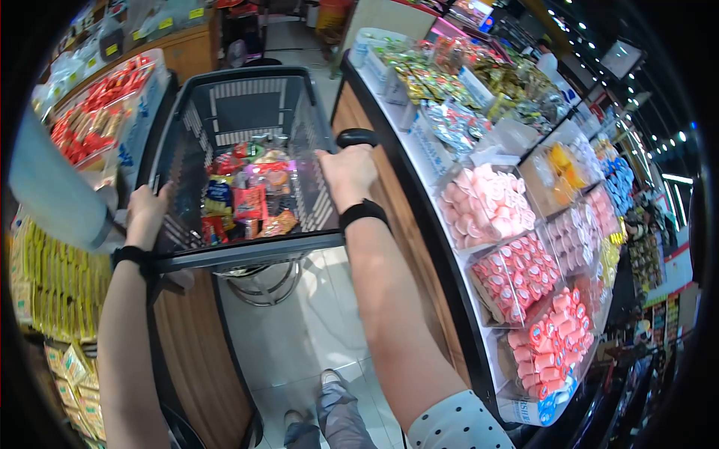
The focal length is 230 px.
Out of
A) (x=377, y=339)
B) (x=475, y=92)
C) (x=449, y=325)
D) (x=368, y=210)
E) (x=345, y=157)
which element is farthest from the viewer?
(x=475, y=92)

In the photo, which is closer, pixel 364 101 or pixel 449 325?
pixel 449 325

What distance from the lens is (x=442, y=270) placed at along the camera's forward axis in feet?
1.75

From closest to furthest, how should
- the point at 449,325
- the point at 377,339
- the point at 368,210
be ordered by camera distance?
1. the point at 377,339
2. the point at 368,210
3. the point at 449,325

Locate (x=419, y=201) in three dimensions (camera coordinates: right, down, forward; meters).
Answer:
(0.159, -0.072, 0.567)

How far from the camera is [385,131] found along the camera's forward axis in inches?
25.76

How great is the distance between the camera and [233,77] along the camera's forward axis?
1.441ft

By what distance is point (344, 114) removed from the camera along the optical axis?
0.91 metres

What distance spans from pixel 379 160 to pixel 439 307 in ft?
1.62

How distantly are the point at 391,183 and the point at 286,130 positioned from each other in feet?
1.16

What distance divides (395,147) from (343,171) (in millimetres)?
379

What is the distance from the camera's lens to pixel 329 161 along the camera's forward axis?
334mm

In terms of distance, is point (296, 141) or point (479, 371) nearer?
point (479, 371)

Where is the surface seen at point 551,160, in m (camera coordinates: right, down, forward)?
(0.656, -0.235, 0.538)

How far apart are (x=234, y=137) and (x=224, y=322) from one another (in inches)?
32.61

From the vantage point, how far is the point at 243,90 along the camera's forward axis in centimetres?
45.1

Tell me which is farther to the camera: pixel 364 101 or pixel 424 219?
pixel 364 101

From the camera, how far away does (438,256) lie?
0.54 m

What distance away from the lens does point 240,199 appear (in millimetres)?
484

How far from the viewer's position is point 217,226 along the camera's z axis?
456 mm

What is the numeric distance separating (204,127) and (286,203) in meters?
0.32

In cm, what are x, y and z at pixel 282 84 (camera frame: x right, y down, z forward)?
(-19.0, -37.4, 48.1)

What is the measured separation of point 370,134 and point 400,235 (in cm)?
39.3
